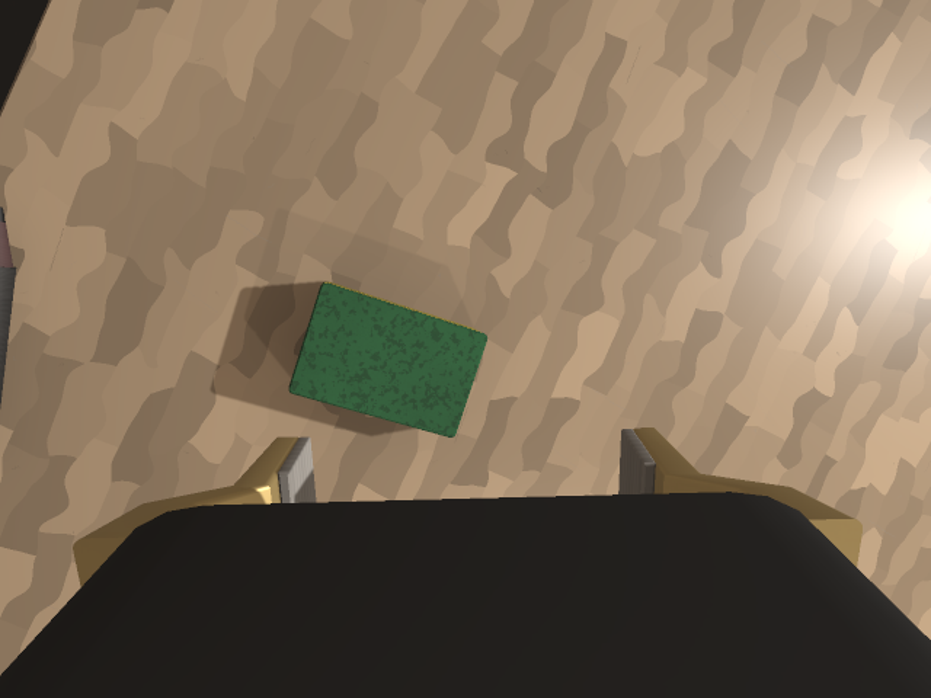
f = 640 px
The lateral shift required before the jaws line up with point <563, 295> is 62 millimeters to the right.
Moving straight along its axis, the tool tip reaches the level of the sponge @ <387, 361> after 201 millimeters.
Along the tool axis, point <864, 284> sits beyond the tool tip by 297 millimeters.
